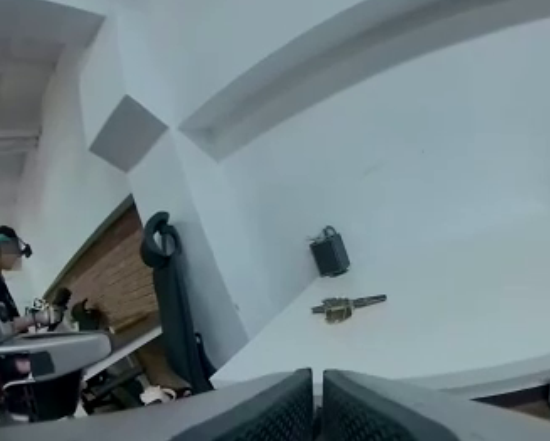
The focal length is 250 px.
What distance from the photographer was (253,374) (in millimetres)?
425

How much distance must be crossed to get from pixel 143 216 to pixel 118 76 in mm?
670

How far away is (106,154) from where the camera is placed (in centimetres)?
121.0

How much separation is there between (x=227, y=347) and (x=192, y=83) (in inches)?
46.91

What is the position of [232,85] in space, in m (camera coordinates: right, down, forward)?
(-0.174, -0.530, 0.953)

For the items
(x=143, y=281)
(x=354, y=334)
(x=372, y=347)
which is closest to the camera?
(x=372, y=347)

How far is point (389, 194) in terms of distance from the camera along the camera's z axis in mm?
847

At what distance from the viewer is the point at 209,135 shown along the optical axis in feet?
4.003

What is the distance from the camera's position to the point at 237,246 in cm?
115.7

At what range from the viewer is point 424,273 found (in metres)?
0.558

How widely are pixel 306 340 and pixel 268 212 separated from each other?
2.291 feet

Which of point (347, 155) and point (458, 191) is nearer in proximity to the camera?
point (458, 191)

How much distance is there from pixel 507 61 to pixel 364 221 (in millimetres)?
781

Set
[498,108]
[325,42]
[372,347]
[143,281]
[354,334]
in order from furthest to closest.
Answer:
1. [143,281]
2. [325,42]
3. [498,108]
4. [354,334]
5. [372,347]

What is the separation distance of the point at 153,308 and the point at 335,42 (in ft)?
6.804

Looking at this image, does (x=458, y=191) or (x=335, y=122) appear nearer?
(x=458, y=191)

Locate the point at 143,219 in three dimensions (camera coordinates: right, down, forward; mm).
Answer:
(-688, -11, 1290)

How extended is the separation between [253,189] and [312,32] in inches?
25.97

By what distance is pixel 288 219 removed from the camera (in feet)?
3.507

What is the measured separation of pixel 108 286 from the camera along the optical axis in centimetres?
225.8

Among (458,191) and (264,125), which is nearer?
(458,191)

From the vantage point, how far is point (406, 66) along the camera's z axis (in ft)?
2.480

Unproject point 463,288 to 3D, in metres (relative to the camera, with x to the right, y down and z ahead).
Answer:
(0.365, 0.130, 0.402)
